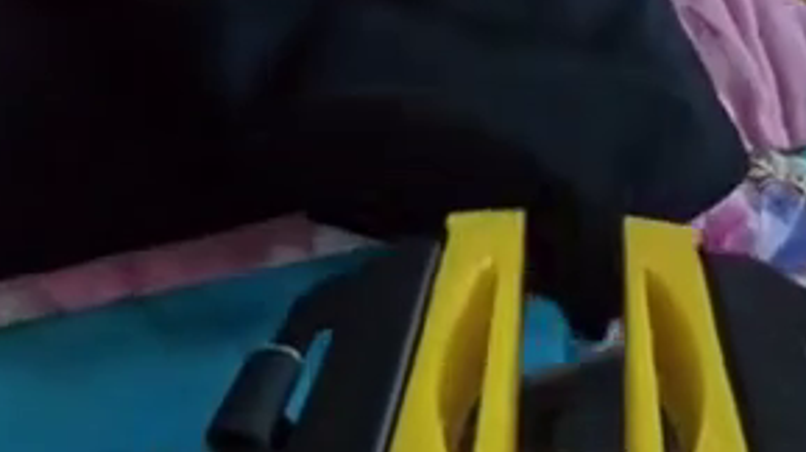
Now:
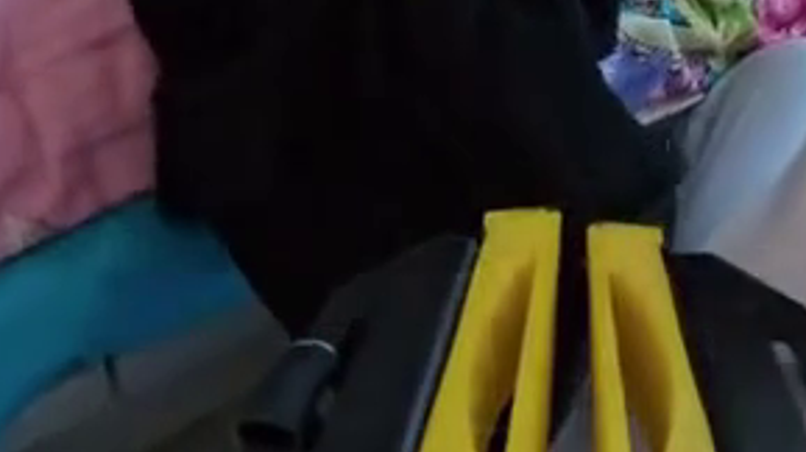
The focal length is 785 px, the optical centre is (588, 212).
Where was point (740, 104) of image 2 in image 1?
out of view
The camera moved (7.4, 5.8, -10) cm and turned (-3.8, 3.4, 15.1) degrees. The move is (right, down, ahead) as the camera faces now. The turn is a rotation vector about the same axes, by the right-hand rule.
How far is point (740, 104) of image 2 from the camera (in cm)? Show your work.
Match in image 1: out of view, so can't triangulate
Estimated depth: about 59.0 cm
